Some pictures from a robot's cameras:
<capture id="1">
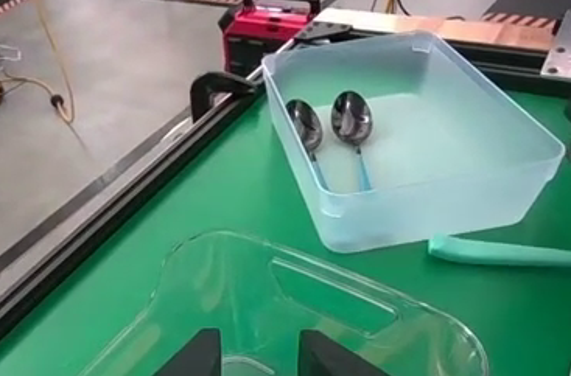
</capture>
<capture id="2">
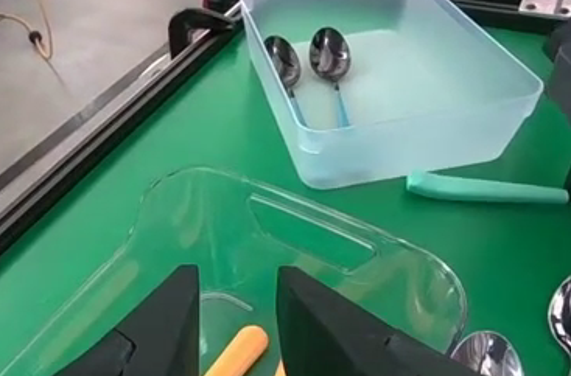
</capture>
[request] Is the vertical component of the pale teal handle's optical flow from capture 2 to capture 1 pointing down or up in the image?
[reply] down
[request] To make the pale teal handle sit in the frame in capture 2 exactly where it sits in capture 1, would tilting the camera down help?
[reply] no
